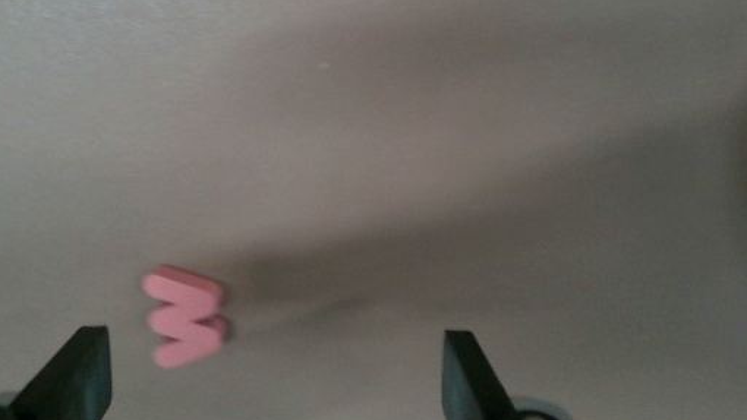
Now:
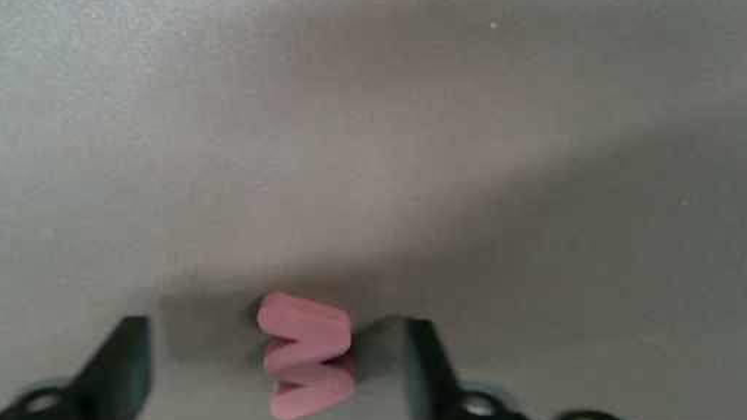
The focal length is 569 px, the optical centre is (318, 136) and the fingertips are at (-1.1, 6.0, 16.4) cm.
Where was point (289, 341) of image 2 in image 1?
[168, 304]
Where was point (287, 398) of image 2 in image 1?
[168, 350]
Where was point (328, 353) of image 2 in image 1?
[198, 314]
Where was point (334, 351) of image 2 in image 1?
[203, 313]
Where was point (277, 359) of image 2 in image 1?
[158, 318]
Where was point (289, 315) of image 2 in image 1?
[169, 284]
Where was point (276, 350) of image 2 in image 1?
[157, 311]
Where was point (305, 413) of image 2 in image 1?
[182, 362]
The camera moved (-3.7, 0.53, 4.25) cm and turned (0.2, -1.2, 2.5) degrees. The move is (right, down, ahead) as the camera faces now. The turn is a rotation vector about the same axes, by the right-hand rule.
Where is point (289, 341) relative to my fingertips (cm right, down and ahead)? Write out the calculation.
Same point in image 1: (168, 304)
Lens distortion: small
With the camera's turn undone = (168, 304) rotated by (-0.2, 1.2, -2.5) degrees = (188, 311)
Disparity in x = 188 - 289 = -101 px
Pixels from centre = 188 - 318 = -130 px
Depth = (focal length · move right - pixels from centre · move ahead) / disparity = (569 · (-3.7) - (-130) · 4.25) / (-101) = (-2105.3 - (-552.5)) / (-101) = -1552.8 / (-101) = 15.4 cm
Right of the camera = (x - centre x) · depth / focal length = (289 - 318) · 15.4 / 569 = -0.8 cm
Down from the camera = (y - centre y) · depth / focal length = (341 - 136) · 15.4 / 569 = 5.5 cm
Offset = (right, down, depth) - fingertips = (-0.8, 5.5, 15.4) - (-1.1, 6.0, 16.4) = (0.3, -0.5, -1.0) cm
Between the fingers? yes
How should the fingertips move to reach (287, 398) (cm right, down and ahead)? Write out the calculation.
Same point in image 1: (168, 350)
Lens distortion: small
With the camera's turn undone = (168, 350) rotated by (-0.2, 1.2, -2.5) degrees = (190, 357)
Disparity in x = 190 - 287 = -97 px
Pixels from centre = 190 - 318 = -128 px
Depth = (focal length · move right - pixels from centre · move ahead) / disparity = (569 · (-3.7) - (-128) · 4.25) / (-97) = (-2105.3 - (-544)) / (-97) = -1561.3 / (-97) = 16.1 cm
Right of the camera = (x - centre x) · depth / focal length = (287 - 318) · 16.1 / 569 = -0.9 cm
Down from the camera = (y - centre y) · depth / focal length = (398 - 136) · 16.1 / 569 = 7.4 cm
Offset = (right, down, depth) - fingertips = (-0.9, 7.4, 16.1) - (-1.1, 6.0, 16.4) = (0.2, 1.4, -0.3) cm
Between the fingers? maybe
